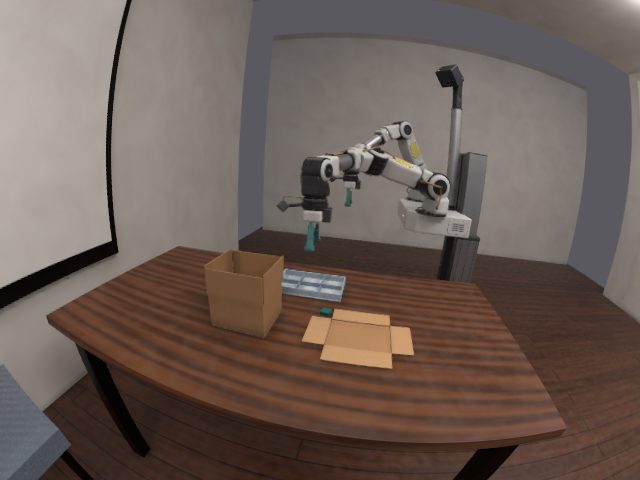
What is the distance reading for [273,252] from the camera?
3450 millimetres

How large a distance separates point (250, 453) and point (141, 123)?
76.37 inches

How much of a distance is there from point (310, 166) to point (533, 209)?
14.714ft

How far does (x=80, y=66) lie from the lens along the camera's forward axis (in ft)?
2.64

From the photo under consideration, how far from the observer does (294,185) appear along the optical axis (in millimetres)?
4187

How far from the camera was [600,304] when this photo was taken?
214.9 cm

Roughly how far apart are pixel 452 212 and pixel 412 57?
137.43 inches

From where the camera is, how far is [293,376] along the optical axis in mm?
522

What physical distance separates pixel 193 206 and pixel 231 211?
71.7 centimetres

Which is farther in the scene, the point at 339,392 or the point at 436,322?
the point at 436,322

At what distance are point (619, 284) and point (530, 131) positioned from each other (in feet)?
8.58

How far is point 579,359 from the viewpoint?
4.486 ft

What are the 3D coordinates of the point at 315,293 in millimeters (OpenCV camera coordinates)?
(-14, 165, 850)

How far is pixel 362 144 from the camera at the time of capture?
3.654 ft

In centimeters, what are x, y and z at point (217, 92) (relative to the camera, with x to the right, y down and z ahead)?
(-95.0, -136.8, 221.9)

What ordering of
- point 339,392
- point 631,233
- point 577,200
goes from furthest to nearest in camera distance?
1. point 577,200
2. point 631,233
3. point 339,392

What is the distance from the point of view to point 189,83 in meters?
1.80

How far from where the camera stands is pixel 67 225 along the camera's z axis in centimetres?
96.1

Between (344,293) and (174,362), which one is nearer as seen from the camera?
(174,362)

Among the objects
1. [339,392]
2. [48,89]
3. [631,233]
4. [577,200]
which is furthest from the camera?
[577,200]

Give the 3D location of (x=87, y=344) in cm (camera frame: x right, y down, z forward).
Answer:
(-57.3, 25.7, 48.5)

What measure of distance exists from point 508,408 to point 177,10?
2.68 m

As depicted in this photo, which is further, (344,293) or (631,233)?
(631,233)
